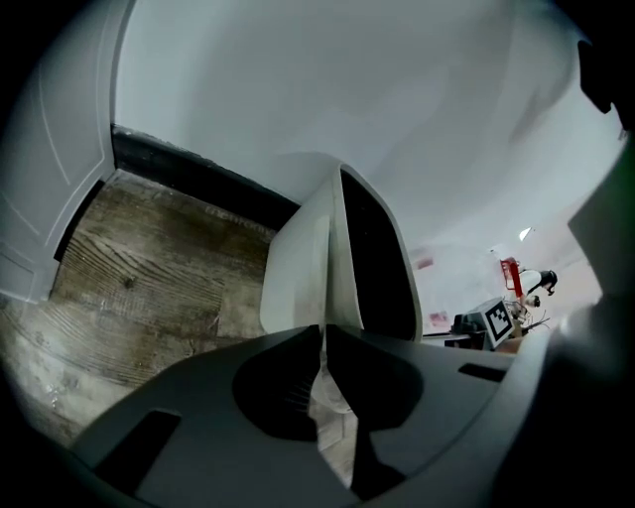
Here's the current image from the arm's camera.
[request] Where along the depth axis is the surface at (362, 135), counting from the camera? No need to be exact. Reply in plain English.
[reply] Along the camera's viewing axis, the surface at (362, 135) is 18 cm out.
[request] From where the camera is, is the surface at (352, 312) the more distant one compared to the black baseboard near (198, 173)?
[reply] No.
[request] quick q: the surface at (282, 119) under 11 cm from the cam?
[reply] No.
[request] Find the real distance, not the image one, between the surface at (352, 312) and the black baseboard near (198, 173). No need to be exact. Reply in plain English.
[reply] The vector from the surface at (352, 312) to the black baseboard near (198, 173) has a length of 31 cm.
